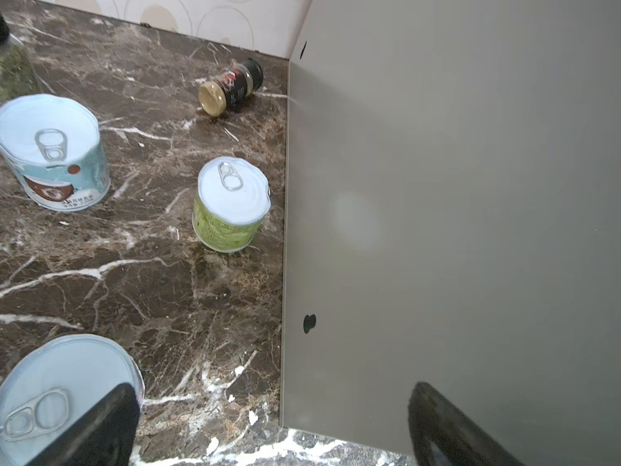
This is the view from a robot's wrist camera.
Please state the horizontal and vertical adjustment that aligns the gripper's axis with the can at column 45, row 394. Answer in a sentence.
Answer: Move 133 mm left and 59 mm down.
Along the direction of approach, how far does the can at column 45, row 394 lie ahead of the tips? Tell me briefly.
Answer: Roughly 49 mm.
